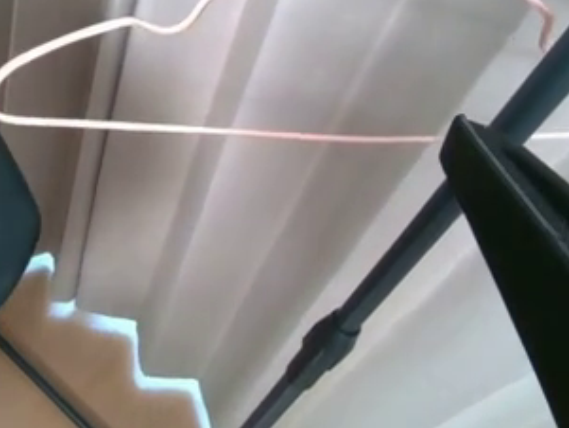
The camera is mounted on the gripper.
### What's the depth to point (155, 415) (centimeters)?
approx. 125.7 cm

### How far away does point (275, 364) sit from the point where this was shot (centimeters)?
approx. 106.0 cm

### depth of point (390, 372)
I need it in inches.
approx. 39.0 in

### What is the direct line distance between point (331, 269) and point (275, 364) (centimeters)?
approx. 27.0 cm

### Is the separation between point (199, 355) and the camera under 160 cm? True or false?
true

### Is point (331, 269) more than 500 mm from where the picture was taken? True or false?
true

